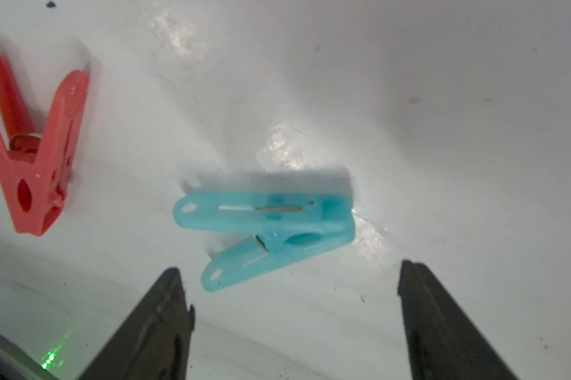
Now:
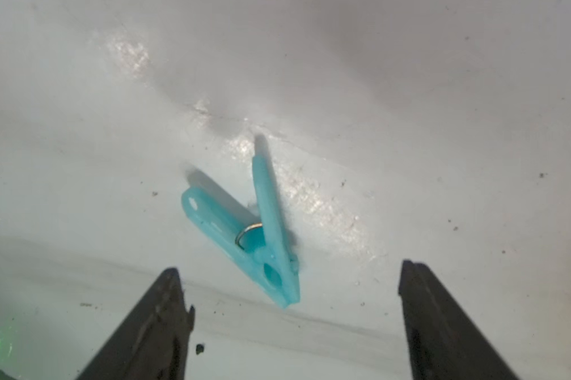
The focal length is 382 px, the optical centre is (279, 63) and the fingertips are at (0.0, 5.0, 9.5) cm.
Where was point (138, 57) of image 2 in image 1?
[251, 133]
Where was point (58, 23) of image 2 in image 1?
[180, 93]
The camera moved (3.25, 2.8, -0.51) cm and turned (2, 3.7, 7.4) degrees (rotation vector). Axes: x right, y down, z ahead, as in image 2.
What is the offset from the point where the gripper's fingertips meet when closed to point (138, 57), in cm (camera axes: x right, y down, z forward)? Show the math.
Match in image 1: (251, 133)
Lens distortion: small
With the camera's turn undone = (251, 133) rotated by (-2, -3.7, -7.4) degrees = (236, 152)
Disparity in x = 236 - 138 = 98 px
Pixels from centre = 236 - 279 = -43 px
Depth = (focal length * move right - pixels from centre * move ahead) / disparity = (382 * 3.25 - (-43) * (-0.51)) / 98 = (1241.5 - 21.93) / 98 = 1219.57 / 98 = 12.4 cm
Right of the camera = (x - centre x) * depth / focal length = (138 - 279) * 12.4 / 382 = -4.6 cm
Down from the camera = (y - centre y) * depth / focal length = (57 - 63) * 12.4 / 382 = -0.2 cm
From the fingertips = (right, down, depth) - fingertips = (-4.6, -0.2, 12.4) - (0.0, 5.0, 9.5) = (-4.6, -5.2, 2.9) cm
If I closed now, would that point be between the fingertips? no
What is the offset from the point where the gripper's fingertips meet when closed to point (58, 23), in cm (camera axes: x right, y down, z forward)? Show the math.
Match in image 1: (180, 93)
Lens distortion: small
With the camera's turn undone = (180, 93) rotated by (-2, -3.7, -7.4) degrees = (159, 122)
Disparity in x = 159 - 58 = 101 px
Pixels from centre = 159 - 279 = -120 px
Depth = (focal length * move right - pixels from centre * move ahead) / disparity = (382 * 3.25 - (-120) * (-0.51)) / 101 = (1241.5 - 61.2) / 101 = 1180.3 / 101 = 11.7 cm
Right of the camera = (x - centre x) * depth / focal length = (58 - 279) * 11.7 / 382 = -6.8 cm
Down from the camera = (y - centre y) * depth / focal length = (23 - 63) * 11.7 / 382 = -1.2 cm
From the fingertips = (right, down, depth) - fingertips = (-6.8, -1.2, 11.7) - (0.0, 5.0, 9.5) = (-6.8, -6.2, 2.2) cm
If I closed now, would that point be between the fingertips? no
